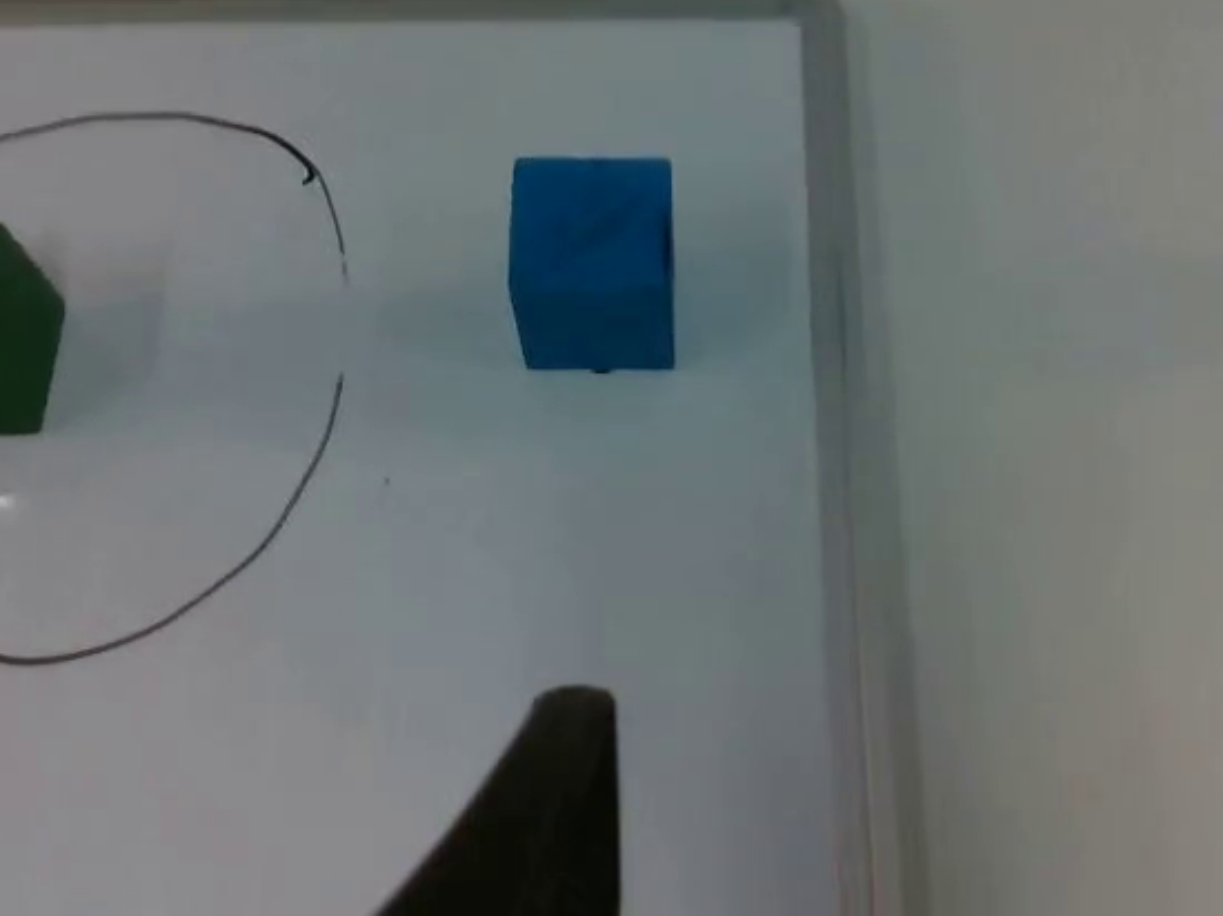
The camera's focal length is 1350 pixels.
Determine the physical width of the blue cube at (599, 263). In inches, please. 1.9
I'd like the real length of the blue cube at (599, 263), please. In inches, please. 2.7
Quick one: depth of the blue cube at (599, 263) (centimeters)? 39.8
